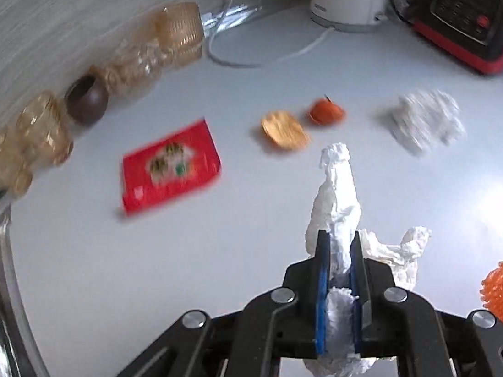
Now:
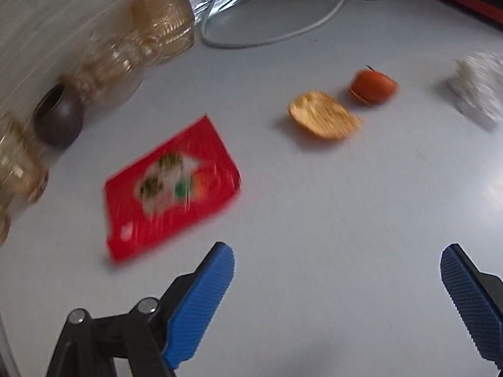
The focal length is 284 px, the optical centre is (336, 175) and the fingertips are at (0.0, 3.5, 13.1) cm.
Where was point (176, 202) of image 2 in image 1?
[175, 178]
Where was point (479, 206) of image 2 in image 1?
[388, 214]
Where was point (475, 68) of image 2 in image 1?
[413, 104]
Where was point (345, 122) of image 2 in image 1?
[300, 137]
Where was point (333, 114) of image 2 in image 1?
[293, 130]
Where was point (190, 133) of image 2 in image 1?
[190, 130]
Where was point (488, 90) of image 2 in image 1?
[421, 123]
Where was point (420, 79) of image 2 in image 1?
[368, 109]
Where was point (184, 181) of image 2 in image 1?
[182, 164]
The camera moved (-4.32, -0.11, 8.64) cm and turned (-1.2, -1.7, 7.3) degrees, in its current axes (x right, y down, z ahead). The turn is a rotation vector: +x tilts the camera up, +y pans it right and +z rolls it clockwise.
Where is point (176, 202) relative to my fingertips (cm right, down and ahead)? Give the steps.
Match in image 1: (175, 178)
Lens distortion: too large to triangulate
Estimated depth ~ 17.6 cm
Right of the camera ~ -11.3 cm
Down from the camera ~ 1.9 cm
Offset = (right, down, depth) - fingertips = (-11.3, 1.9, 17.6) - (0.0, 3.5, 13.1) = (-11.3, -1.6, 4.5) cm
Between the fingers? no
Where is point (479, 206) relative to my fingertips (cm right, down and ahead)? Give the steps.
Match in image 1: (388, 214)
Lens distortion: too large to triangulate
Estimated depth ~ 19.0 cm
Right of the camera ~ 10.6 cm
Down from the camera ~ 2.3 cm
Offset = (right, down, depth) - fingertips = (10.6, 2.3, 19.0) - (0.0, 3.5, 13.1) = (10.6, -1.2, 5.9) cm
Between the fingers? no
